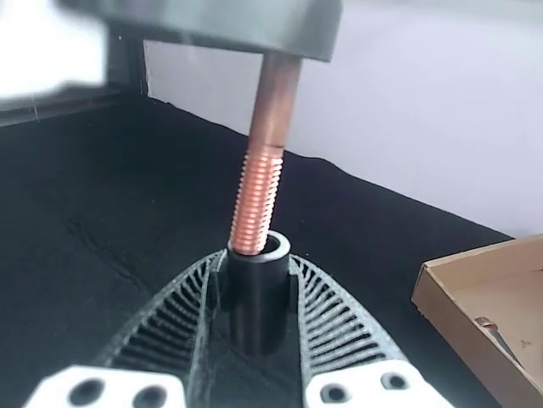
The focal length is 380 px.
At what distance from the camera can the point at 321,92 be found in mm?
498

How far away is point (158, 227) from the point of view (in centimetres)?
42.4

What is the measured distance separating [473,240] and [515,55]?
7.60 inches

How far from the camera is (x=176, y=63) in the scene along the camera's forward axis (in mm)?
641

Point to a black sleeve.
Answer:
(257,294)

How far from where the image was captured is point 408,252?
0.412 metres

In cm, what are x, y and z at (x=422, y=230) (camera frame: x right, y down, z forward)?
(17.9, 3.7, 44.4)

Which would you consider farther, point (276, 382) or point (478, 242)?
point (478, 242)

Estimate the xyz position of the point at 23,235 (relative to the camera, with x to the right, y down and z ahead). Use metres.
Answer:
(-0.256, 0.038, 0.406)

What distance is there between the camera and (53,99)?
651 millimetres

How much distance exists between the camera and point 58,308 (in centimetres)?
33.0

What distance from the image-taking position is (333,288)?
0.110 m

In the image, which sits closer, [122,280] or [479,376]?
[479,376]

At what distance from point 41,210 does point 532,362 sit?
499mm

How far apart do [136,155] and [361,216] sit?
329 millimetres

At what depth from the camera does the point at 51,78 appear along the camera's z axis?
0.641 meters

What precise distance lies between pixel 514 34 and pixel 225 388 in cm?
39.1
